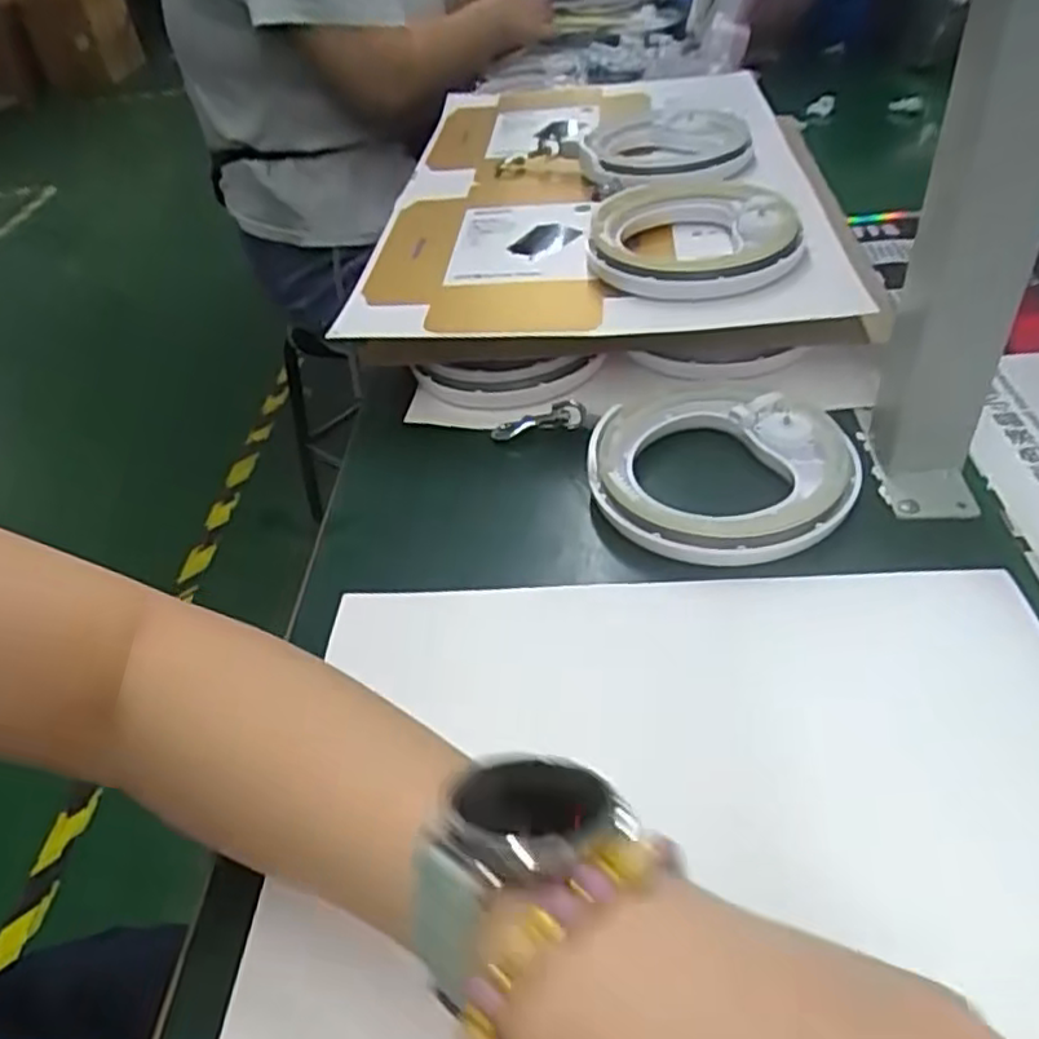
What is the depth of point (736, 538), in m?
0.397
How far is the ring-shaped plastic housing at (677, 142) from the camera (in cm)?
60.7
